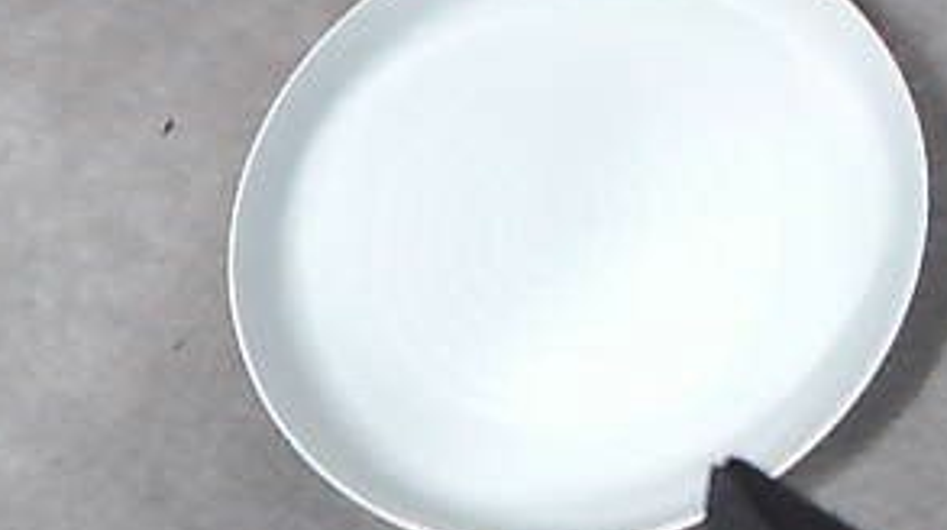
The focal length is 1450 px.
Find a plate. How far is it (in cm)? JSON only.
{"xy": [580, 214], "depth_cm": 39.7}
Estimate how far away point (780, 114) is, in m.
0.386
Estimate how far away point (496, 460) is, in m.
0.375
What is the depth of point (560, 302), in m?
0.388
